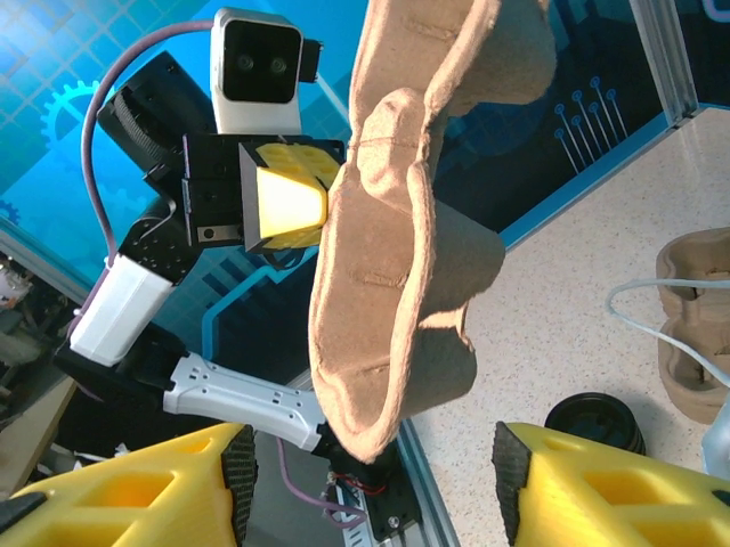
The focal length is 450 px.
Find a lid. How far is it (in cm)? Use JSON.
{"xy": [594, 416], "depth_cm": 48.2}
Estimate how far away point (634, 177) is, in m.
0.748
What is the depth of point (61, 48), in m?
0.612
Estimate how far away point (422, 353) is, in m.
0.132
